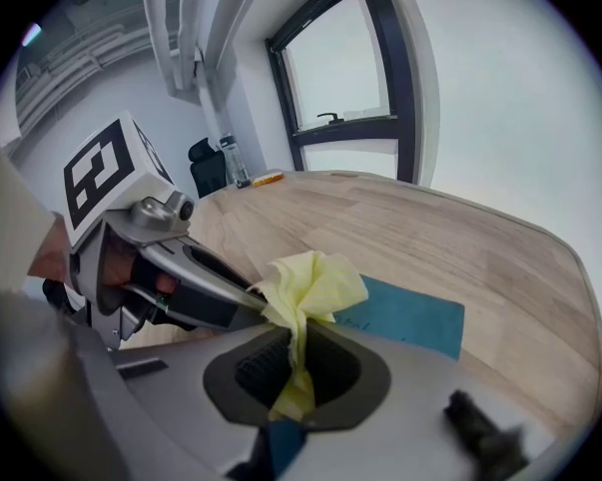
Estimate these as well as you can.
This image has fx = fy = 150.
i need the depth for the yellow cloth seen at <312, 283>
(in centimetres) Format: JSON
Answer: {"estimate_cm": 10.8}
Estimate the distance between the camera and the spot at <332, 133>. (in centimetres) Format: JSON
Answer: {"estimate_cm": 80.4}
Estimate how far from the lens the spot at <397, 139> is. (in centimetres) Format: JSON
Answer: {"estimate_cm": 50.5}
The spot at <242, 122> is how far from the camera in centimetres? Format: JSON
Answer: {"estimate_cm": 107.6}
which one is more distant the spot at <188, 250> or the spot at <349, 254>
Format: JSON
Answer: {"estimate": "spot at <349, 254>"}
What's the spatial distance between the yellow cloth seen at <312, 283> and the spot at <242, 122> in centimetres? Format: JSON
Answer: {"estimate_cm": 152.9}
